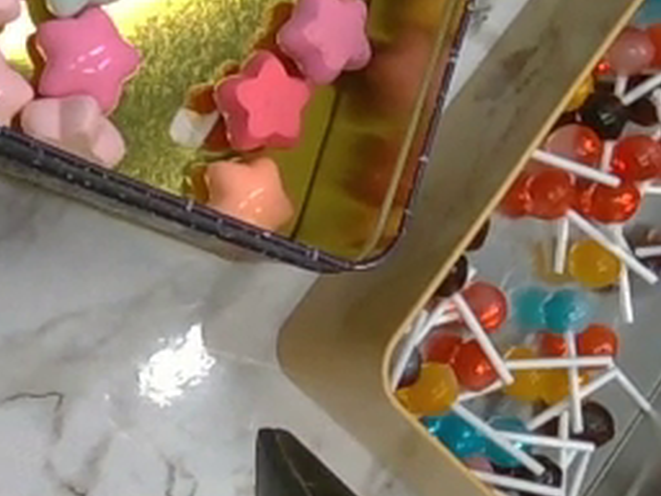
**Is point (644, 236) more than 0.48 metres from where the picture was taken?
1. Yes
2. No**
2

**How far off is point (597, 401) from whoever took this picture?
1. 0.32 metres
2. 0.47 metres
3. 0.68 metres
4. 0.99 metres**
1

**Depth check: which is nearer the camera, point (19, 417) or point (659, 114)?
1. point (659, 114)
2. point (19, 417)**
2

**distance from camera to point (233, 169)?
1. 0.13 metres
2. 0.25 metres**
2

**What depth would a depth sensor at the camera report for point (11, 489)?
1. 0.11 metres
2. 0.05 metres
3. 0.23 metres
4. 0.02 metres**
3

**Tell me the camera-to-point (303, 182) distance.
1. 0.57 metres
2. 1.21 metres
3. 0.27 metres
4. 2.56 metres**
3

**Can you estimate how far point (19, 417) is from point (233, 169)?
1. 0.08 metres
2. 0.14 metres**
1

